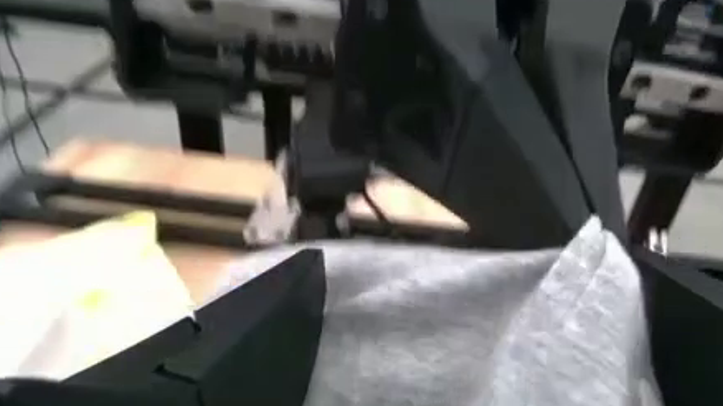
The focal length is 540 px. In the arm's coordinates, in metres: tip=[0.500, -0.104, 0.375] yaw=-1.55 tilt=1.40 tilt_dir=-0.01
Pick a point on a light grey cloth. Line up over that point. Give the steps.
Light grey cloth: pixel (448, 349)
Going straight down, the gripper lands at: (467, 265)
Gap right in the image: about -0.004 m
Gap up in the image: about -0.022 m
Image right, in the arm's axes = (cos(yaw), sin(yaw)) = (cos(-1.55), sin(-1.55)) = (0.021, -1.000)
Image up, in the arm's axes = (-sin(yaw), cos(yaw)) = (1.000, 0.021)
Move = gap right * image right + gap up * image up = -0.004 * (0.021, -1.000) + (-0.022) * (1.000, 0.021) = (-0.022, 0.004) m
Goal = tip + move = (0.500, -0.104) + (-0.022, 0.004) = (0.478, -0.100) m
Length of the move = sqrt((-0.022)^2 + 0.004^2) = 0.022 m
Lined up before moving (within 0.02 m)? 0.022 >= 0.02, so no
